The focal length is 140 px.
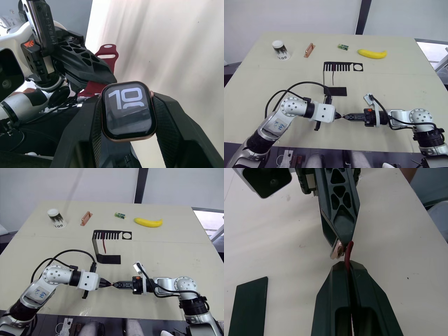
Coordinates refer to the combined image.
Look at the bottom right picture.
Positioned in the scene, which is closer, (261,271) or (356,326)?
(356,326)

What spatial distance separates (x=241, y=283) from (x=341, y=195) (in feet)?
0.69

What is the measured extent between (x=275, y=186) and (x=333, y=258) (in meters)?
0.09

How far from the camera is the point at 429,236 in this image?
154mm

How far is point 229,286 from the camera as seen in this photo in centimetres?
22.3

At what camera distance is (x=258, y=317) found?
176 mm

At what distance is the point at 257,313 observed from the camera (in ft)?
0.59

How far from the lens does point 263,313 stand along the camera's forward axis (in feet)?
0.58

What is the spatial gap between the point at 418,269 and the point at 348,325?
0.12 m

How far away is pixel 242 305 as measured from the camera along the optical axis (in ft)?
0.63

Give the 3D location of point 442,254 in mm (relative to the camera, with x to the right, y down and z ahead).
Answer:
(111, 2, 140)

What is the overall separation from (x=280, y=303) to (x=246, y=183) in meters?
0.14

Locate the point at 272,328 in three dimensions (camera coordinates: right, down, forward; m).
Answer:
(-0.076, 0.093, 0.164)

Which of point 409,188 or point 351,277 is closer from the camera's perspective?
point 351,277

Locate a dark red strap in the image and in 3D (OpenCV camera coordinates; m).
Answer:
(348, 250), at (0.009, -0.001, 0.092)

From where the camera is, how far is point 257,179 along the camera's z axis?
0.12 meters

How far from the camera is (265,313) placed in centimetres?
17.8

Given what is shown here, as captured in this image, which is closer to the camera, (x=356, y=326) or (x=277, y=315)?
(x=356, y=326)
